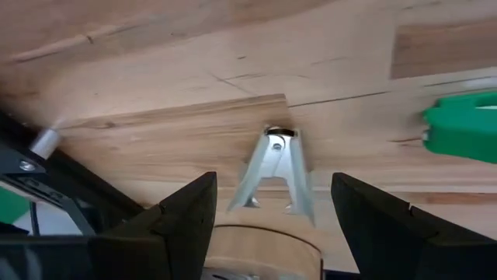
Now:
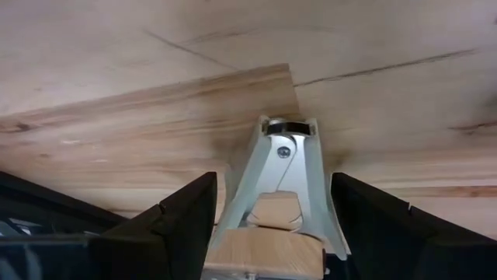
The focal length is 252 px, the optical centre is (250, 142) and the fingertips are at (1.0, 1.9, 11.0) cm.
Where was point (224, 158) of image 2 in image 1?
[240, 157]
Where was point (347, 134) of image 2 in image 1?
[323, 141]
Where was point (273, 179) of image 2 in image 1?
[270, 168]
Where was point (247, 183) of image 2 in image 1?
[252, 170]
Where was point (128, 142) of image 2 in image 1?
[175, 141]
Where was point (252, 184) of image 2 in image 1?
[256, 172]
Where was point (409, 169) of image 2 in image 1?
[372, 174]
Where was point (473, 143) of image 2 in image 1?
[408, 153]
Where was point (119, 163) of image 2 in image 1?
[163, 158]
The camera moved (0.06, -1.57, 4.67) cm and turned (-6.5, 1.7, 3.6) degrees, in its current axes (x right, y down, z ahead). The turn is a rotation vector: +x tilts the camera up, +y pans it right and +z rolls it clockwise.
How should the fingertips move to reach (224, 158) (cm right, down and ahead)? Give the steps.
In image 1: (240, 157)
Lens distortion: small
Without the rotation = (240, 157) rotated by (6.5, -1.7, -3.6) degrees = (233, 129)
Parallax in y = 129 - 158 = -29 px
Pixels from centre = 129 - 142 = -13 px
Depth = (focal length * move down - pixels from centre * move ahead) / parallax = (252 * (-1.57) - (-13) * 4.67) / (-29) = (-395.64 - (-60.71)) / (-29) = -334.93 / (-29) = 11.5 cm
Right of the camera = (x - centre x) * depth / focal length = (224 - 250) * 11.5 / 252 = -1.2 cm
Down from the camera = (y - centre y) * depth / focal length = (158 - 142) * 11.5 / 252 = 0.7 cm
From the fingertips = (right, down, depth) - fingertips = (-1.2, 0.7, 11.5) - (1.0, 1.9, 11.0) = (-2.2, -1.2, 0.5) cm
Is that point where the fingertips would close? maybe
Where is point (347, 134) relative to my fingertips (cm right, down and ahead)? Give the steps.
In image 1: (323, 141)
Lens distortion: small
Without the rotation = (323, 141) rotated by (6.5, -1.7, -3.6) degrees = (314, 108)
Parallax in x = 314 - 347 = -33 px
Pixels from centre = 314 - 250 = 64 px
Depth = (focal length * move right - pixels from centre * move ahead) / parallax = (252 * 0.06 - 64 * 4.67) / (-33) = (15.12 - 298.88) / (-33) = -283.76 / (-33) = 8.6 cm
Right of the camera = (x - centre x) * depth / focal length = (347 - 250) * 8.6 / 252 = 3.3 cm
Down from the camera = (y - centre y) * depth / focal length = (134 - 142) * 8.6 / 252 = -0.3 cm
From the fingertips = (right, down, depth) - fingertips = (3.3, -0.3, 8.6) - (1.0, 1.9, 11.0) = (2.3, -2.2, -2.4) cm
Is that point where the fingertips would close? no
